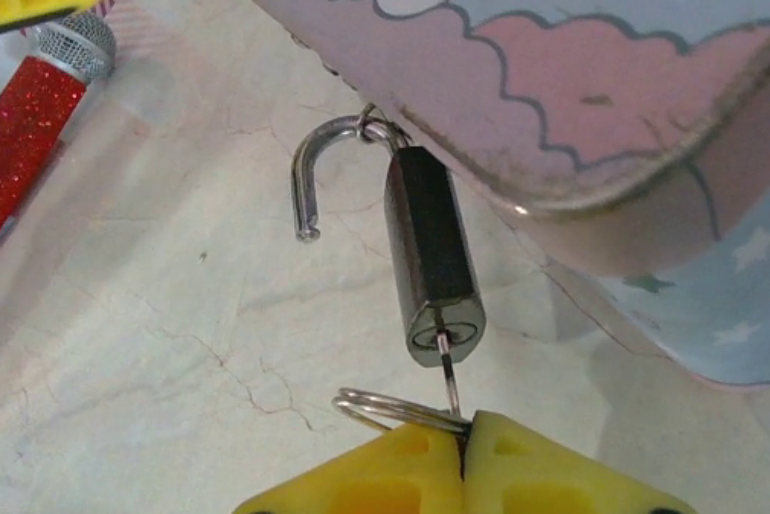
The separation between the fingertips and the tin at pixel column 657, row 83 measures 65 millimeters.
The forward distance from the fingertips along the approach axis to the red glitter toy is 280 millimeters.
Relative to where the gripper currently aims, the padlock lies 6 millimeters to the left and 22 millimeters up.
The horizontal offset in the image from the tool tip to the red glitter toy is 278 millimeters to the left.
